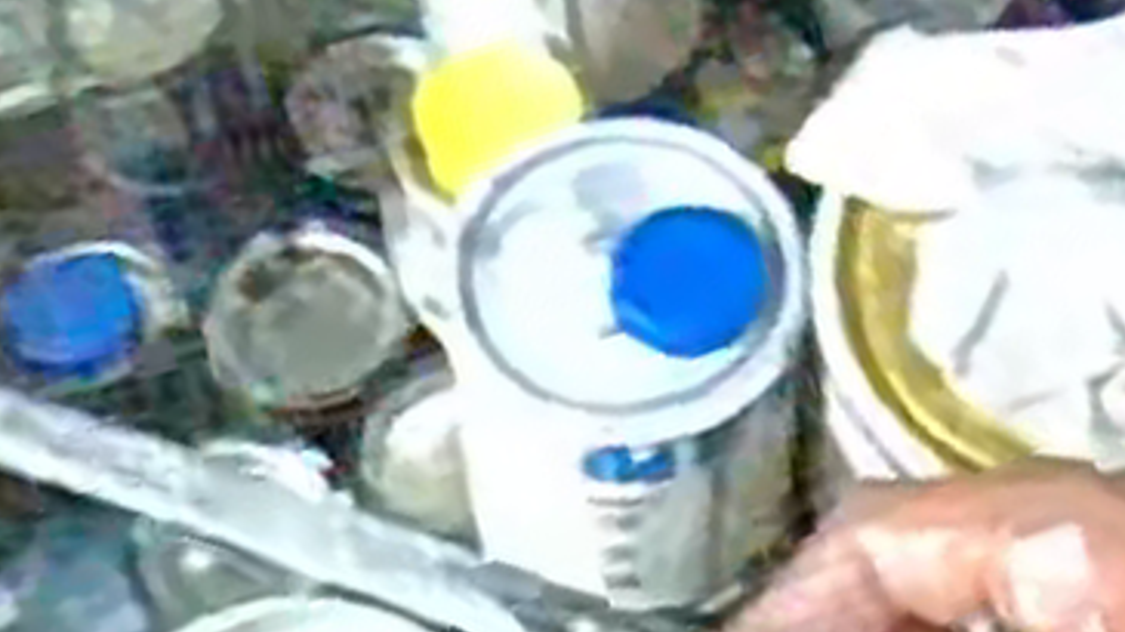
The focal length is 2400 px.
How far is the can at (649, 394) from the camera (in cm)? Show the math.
Edge pixels: (627, 115), (627, 607)
True size ≈ 15.0 cm
Size in pixels = 607 - 115 = 492 px
Distance from the camera = focal length · true size / size in pixels = 2400 · 15.0 / 492 = 73.2 cm
